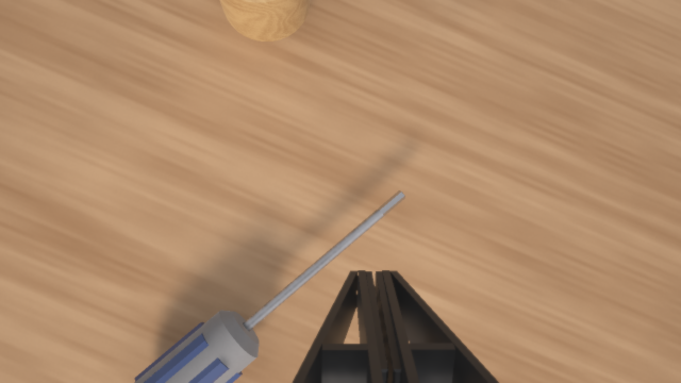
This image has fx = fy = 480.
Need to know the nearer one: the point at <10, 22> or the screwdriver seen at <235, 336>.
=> the screwdriver seen at <235, 336>
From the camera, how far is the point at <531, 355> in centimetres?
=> 16.8cm
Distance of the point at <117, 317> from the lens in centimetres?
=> 16.1cm
